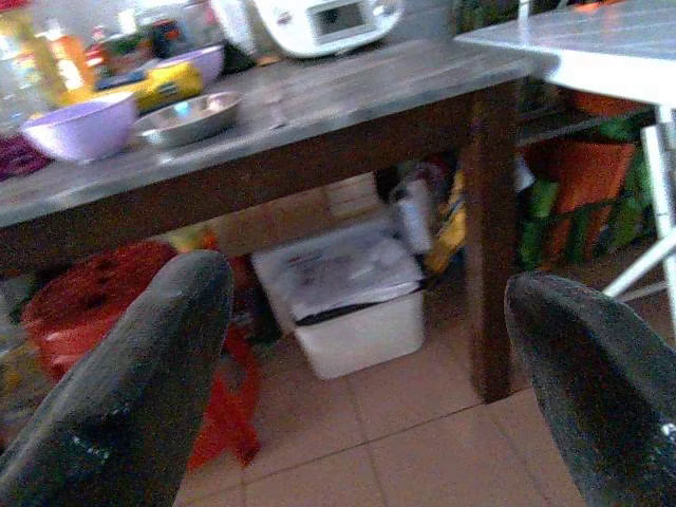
Question: Judging by depth only, is the spot at pixel [584, 254] nearer to the viewer than the spot at pixel [116, 121]?
Answer: Nope.

Question: Find the distance between the spot at pixel [75, 222] and the camera.
Answer: The camera is separated from the spot at pixel [75, 222] by 52.3 cm.

Question: what is distance of the spot at pixel [640, 69] to the camera
Answer: The camera is separated from the spot at pixel [640, 69] by 44.6 cm.

Question: How far does the camera sit from the spot at pixel [260, 479]?
Answer: The z-distance from the camera to the spot at pixel [260, 479] is 93.7 cm.

Question: depth from camera for the spot at pixel [545, 241]
Answer: As far as I can tell, the spot at pixel [545, 241] is 112.0 cm from the camera.

Question: What's the camera's distance to the spot at pixel [146, 68]?
Answer: The spot at pixel [146, 68] lies at roughly 91.8 cm from the camera.

